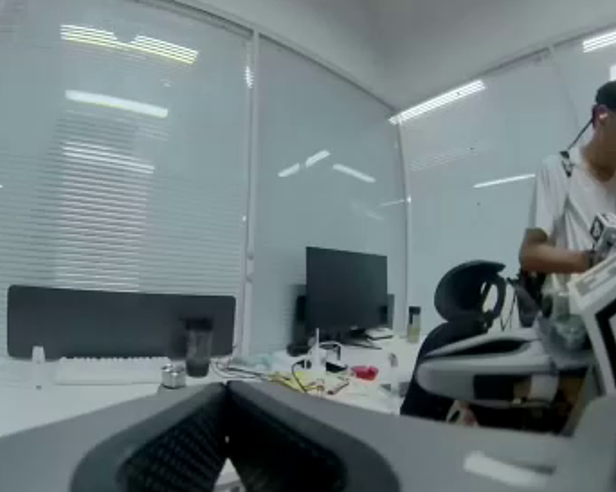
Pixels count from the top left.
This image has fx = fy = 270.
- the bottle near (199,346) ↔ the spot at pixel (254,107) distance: 104.1 cm
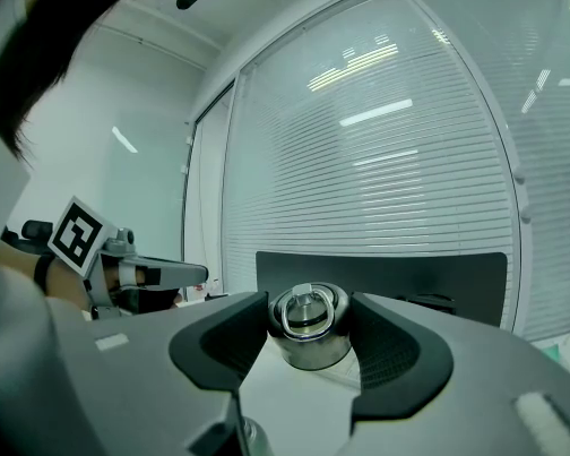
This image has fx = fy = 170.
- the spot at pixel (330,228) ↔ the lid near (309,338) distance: 45.8 cm
